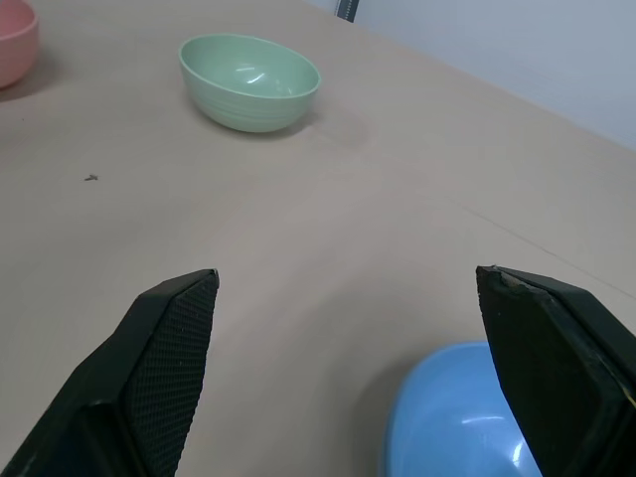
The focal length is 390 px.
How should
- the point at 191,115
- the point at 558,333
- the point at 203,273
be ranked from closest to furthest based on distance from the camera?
the point at 558,333
the point at 203,273
the point at 191,115

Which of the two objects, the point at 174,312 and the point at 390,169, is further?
the point at 390,169

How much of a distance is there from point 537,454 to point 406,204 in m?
0.294

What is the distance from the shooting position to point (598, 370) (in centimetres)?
5.9

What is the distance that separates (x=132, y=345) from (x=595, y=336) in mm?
75

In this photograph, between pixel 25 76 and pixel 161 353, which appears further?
pixel 25 76

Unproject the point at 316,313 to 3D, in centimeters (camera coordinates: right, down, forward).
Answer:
(0.2, 4.7, 24.6)

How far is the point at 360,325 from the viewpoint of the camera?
0.810ft

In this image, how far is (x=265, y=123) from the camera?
0.344 metres

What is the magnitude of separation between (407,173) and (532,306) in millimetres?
331

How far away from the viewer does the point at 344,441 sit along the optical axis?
193 millimetres

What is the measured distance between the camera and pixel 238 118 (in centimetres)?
33.9

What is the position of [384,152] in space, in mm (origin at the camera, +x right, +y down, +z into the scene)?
(74, -89, 406)

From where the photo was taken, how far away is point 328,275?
0.270 meters

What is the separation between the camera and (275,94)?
414mm

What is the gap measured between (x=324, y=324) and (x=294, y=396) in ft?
0.165

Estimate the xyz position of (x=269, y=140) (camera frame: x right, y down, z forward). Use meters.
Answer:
(-0.040, -0.091, 0.365)

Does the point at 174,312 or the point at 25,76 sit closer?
the point at 174,312

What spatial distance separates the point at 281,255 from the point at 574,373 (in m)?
0.220

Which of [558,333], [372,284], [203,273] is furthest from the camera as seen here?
[372,284]

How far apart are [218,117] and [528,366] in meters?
0.326

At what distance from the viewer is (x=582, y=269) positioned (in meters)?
0.350

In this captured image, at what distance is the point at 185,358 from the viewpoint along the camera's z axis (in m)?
0.078
